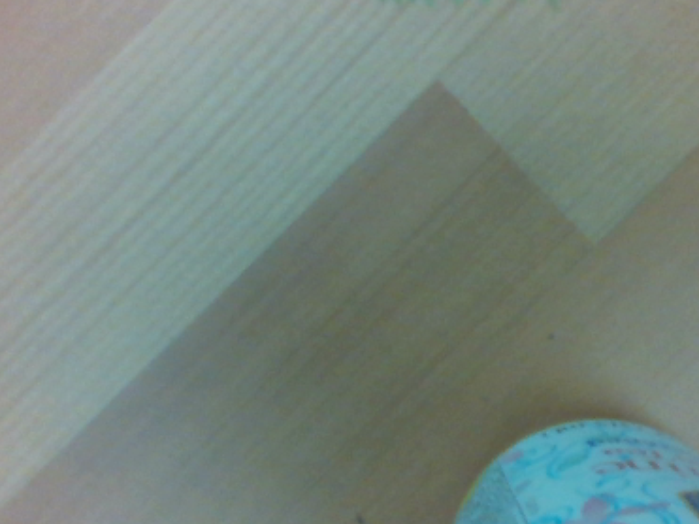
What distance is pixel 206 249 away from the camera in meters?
0.186

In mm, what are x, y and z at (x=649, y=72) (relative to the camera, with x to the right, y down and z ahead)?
(49, -31, 187)

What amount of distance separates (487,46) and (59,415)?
0.092 metres

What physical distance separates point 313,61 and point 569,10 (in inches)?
1.66

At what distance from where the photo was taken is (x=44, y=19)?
0.601 ft

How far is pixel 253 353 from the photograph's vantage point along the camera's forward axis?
7.42 inches

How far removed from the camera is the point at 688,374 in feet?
0.621

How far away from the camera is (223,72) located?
18.4cm

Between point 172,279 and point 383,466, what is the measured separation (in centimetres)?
4.7

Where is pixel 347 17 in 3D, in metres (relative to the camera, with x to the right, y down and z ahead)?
(0.000, -0.039, 0.184)

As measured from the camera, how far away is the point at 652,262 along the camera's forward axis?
18.8cm

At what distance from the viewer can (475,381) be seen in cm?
19.0

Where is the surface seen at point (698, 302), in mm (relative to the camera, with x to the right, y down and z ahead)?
(58, 7, 188)

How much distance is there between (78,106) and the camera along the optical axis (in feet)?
0.604

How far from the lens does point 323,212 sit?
186mm

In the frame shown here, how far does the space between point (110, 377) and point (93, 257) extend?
0.020m

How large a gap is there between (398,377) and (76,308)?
54 millimetres

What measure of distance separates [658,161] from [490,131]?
0.028 metres
